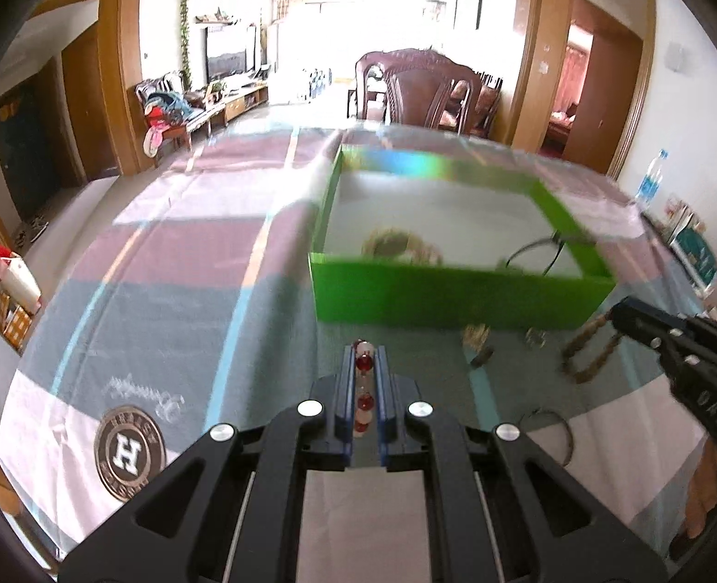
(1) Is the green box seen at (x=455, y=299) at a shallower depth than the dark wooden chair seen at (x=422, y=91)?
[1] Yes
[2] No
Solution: [1]
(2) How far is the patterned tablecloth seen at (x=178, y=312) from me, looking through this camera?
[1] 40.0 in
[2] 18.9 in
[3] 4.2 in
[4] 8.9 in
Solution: [4]
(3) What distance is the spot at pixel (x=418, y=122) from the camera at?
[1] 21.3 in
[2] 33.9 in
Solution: [2]
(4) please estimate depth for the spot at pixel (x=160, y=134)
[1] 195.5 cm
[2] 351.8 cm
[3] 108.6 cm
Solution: [1]
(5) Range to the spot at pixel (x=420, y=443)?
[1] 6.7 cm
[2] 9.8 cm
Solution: [1]
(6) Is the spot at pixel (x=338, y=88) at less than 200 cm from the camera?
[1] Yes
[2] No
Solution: [2]
